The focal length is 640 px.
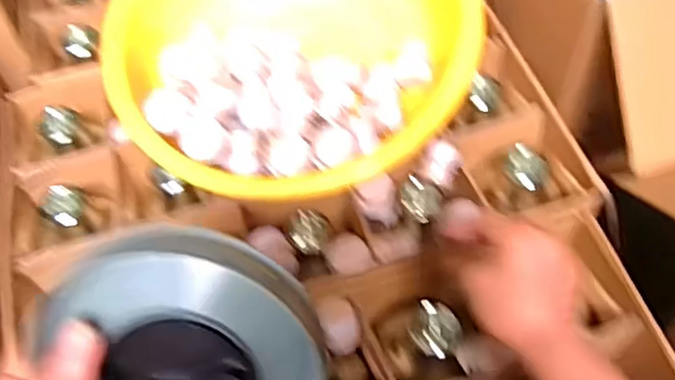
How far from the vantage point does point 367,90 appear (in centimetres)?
66.9

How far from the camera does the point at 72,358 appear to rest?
0.865 feet

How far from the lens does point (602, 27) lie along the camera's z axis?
709 mm

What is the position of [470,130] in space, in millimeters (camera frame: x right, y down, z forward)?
(153, -67, 748)

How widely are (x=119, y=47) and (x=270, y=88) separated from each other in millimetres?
150

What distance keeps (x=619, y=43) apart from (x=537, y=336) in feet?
2.28

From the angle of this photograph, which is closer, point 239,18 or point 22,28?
point 239,18

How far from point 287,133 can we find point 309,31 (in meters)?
0.15

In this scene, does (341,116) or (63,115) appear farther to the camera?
(63,115)

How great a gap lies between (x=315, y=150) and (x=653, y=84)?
0.62m

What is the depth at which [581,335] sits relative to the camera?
0.39 metres

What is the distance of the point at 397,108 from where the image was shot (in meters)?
0.65

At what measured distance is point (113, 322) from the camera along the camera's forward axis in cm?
27.6

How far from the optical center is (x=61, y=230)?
27.17 inches

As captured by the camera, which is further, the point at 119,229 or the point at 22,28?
the point at 22,28

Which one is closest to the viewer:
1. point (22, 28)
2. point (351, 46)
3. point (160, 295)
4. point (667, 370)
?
point (160, 295)

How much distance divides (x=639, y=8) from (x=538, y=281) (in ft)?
2.19

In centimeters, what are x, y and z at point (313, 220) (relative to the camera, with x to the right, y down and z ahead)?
(-2.4, 3.2, 64.5)

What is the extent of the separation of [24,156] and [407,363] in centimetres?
51.4

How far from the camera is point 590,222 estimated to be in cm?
61.6

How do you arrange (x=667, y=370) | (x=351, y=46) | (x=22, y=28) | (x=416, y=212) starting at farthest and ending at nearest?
(x=22, y=28)
(x=351, y=46)
(x=416, y=212)
(x=667, y=370)

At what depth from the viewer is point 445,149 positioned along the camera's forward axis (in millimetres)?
660

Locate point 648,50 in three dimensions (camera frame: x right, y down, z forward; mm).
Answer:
(444, -195, 941)
